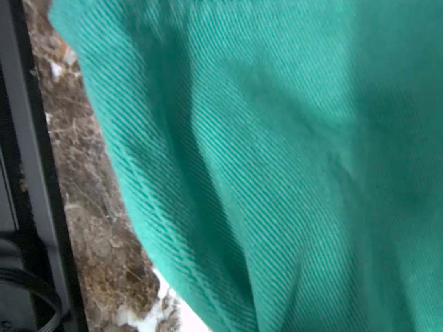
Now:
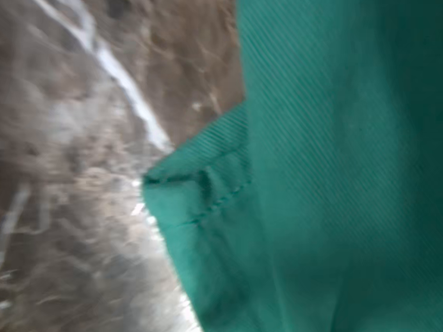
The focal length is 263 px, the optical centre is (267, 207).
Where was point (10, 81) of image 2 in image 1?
out of view
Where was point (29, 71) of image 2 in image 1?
out of view
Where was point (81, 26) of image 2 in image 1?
out of view
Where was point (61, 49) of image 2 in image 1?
out of view
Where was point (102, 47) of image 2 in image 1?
out of view
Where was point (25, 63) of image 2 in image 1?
out of view
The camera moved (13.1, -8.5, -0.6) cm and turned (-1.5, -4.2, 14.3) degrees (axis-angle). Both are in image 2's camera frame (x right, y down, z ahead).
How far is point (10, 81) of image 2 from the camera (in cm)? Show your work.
In image 1: out of view, so can't triangulate
Depth ≈ 9.5 cm
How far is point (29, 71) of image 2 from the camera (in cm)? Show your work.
In image 1: out of view, so can't triangulate
Depth ≈ 9.4 cm
